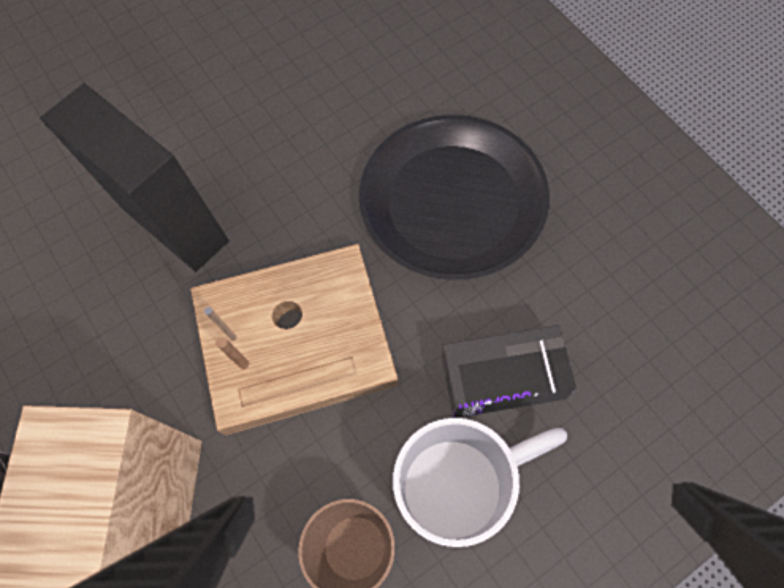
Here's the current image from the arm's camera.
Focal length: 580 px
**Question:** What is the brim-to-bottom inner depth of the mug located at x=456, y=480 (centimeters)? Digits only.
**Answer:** 6

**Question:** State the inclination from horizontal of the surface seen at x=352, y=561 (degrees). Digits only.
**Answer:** 0

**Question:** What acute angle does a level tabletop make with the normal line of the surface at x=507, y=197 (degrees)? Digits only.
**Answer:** 90

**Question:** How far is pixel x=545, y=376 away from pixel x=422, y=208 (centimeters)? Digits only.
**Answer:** 17

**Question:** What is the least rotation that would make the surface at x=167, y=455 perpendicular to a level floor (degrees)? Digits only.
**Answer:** 0

